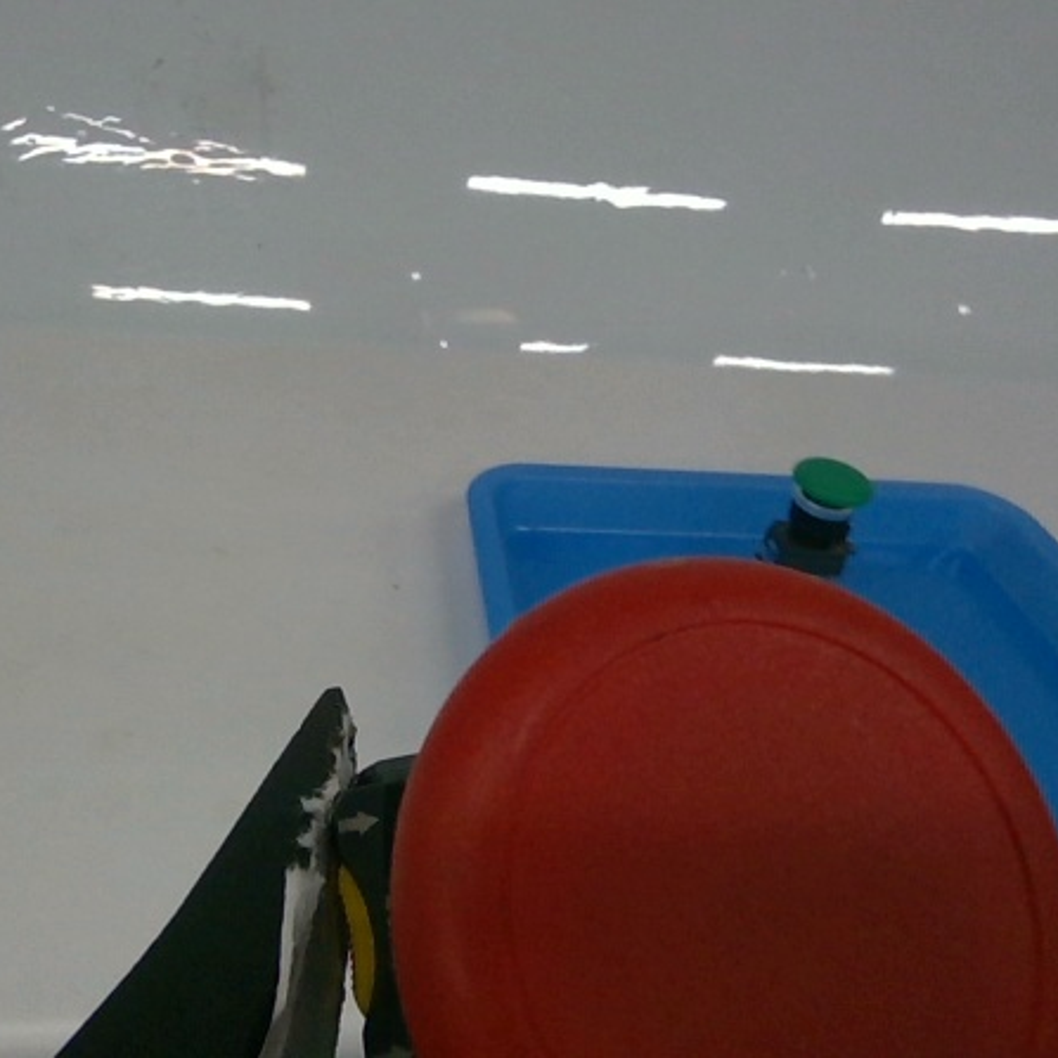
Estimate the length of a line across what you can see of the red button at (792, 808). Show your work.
Physical size ≈ 4.4 cm
Edges: (401, 808), (1049, 808)
Size in pixels = 1049 − 401 = 648 px
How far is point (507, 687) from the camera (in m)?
0.067
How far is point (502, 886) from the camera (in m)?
0.062
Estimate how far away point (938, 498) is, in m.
0.559
